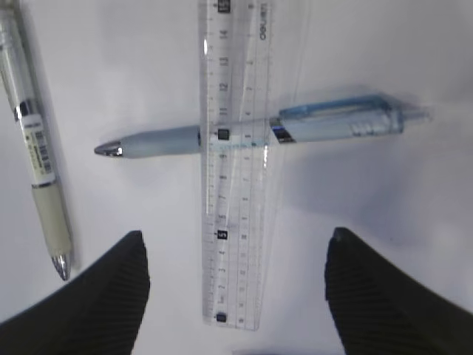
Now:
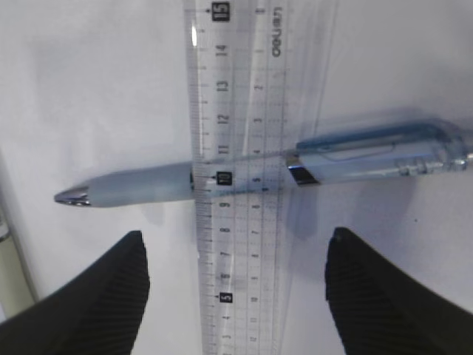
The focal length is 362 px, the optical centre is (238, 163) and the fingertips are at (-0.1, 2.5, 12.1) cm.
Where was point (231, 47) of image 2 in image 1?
[230, 32]
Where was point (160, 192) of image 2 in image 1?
[176, 147]
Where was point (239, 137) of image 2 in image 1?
[235, 102]
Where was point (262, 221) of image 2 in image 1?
[251, 170]
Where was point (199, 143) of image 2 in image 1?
[205, 106]
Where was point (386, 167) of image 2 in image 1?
[345, 130]
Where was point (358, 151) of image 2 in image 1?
[325, 117]
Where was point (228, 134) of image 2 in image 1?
[227, 99]
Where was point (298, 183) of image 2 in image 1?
[280, 140]
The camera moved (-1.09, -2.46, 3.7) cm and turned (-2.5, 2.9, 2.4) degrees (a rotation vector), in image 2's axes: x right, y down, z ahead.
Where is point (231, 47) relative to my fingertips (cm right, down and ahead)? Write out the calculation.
Match in image 1: (230, 32)
Lens distortion: small
Without the rotation = (230, 32) rotated by (2.5, -2.9, -2.4) degrees = (205, 14)
Parallax in y = 14 - 47 = -33 px
Pixels from centre = 14 - 163 = -149 px
Depth = (focal length * move down - pixels from centre * move ahead) / parallax = (362 * (-2.46) - (-149) * 3.7) / (-33) = (-890.52 - (-551.3)) / (-33) = -339.22 / (-33) = 10.3 cm
Right of the camera = (x - centre x) * depth / focal length = (231 - 238) * 10.3 / 362 = -0.2 cm
Down from the camera = (y - centre y) * depth / focal length = (47 - 163) * 10.3 / 362 = -3.3 cm
From the fingertips = (right, down, depth) - fingertips = (-0.2, -3.3, 10.3) - (-0.1, 2.5, 12.1) = (-0.1, -5.8, -1.8) cm
If I closed now, would that point be between the fingertips? no
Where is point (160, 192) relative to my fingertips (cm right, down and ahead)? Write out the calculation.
Match in image 1: (176, 147)
Lens distortion: small
Without the rotation = (176, 147) rotated by (2.5, -2.9, -2.4) degrees = (156, 134)
Parallax in y = 134 - 192 = -58 px
Pixels from centre = 134 - 163 = -29 px
Depth = (focal length * move down - pixels from centre * move ahead) / parallax = (362 * (-2.46) - (-29) * 3.7) / (-58) = (-890.52 - (-107.3)) / (-58) = -783.22 / (-58) = 13.5 cm
Right of the camera = (x - centre x) * depth / focal length = (160 - 238) * 13.5 / 362 = -2.9 cm
Down from the camera = (y - centre y) * depth / focal length = (192 - 163) * 13.5 / 362 = 1.1 cm
From the fingertips = (right, down, depth) - fingertips = (-2.9, 1.1, 13.5) - (-0.1, 2.5, 12.1) = (-2.8, -1.4, 1.4) cm
If I closed now, would that point be between the fingertips? no
